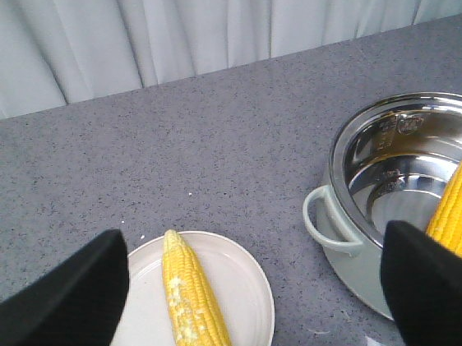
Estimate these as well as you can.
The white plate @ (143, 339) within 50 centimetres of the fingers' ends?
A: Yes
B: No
A
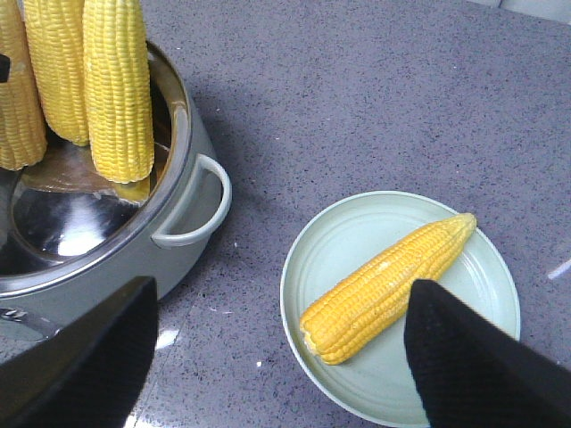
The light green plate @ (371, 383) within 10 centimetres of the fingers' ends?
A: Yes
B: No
B
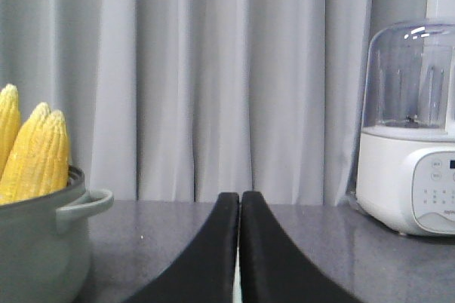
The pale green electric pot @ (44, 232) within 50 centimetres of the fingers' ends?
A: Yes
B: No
A
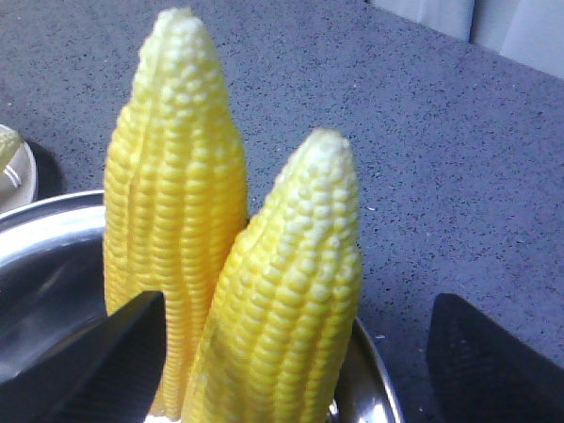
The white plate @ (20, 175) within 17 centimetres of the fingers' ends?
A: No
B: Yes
A
